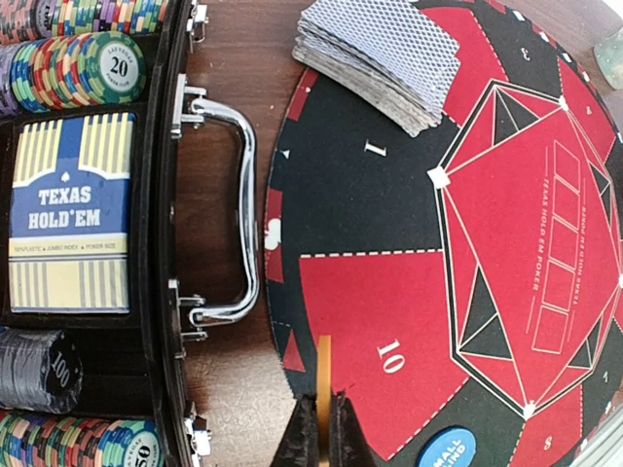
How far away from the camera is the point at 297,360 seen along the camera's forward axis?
0.533ft

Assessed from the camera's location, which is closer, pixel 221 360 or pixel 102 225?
pixel 102 225

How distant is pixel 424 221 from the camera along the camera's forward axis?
0.188m

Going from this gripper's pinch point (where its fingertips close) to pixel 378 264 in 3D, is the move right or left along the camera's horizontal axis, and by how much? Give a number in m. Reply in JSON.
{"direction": "right", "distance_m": 0.030}

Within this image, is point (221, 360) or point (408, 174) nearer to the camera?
point (221, 360)

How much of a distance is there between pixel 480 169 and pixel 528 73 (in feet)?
0.455

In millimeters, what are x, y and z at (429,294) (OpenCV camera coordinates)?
(65, 30, 186)

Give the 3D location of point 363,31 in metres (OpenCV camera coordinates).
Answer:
(0.023, -0.117, 0.153)

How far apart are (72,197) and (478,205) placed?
23.3cm

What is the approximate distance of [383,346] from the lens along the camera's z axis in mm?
176

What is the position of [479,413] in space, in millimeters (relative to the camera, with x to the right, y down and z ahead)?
(113, 120, 194)

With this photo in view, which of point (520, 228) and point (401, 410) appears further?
point (520, 228)

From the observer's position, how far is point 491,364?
0.650 feet

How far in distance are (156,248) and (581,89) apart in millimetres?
434

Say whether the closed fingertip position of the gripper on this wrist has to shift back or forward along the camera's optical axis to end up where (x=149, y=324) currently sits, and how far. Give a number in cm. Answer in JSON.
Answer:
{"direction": "forward", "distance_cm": 1.8}

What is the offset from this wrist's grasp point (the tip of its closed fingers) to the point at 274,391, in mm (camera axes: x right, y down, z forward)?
(-25, 26, 67)

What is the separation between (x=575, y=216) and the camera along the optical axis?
23.7cm

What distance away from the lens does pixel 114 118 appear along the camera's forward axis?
4.86 inches

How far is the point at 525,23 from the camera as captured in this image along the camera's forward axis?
0.247m

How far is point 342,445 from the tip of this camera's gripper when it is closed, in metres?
0.030

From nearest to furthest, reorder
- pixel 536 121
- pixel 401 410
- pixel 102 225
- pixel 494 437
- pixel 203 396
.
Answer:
pixel 102 225 → pixel 203 396 → pixel 401 410 → pixel 494 437 → pixel 536 121

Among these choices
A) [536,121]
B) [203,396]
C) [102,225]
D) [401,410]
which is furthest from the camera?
[536,121]

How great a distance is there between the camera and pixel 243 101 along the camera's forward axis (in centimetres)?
16.6

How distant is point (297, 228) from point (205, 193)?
0.050 meters

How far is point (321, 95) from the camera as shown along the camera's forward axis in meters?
0.175

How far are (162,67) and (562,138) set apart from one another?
0.321m

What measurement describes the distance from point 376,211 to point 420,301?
0.191 ft
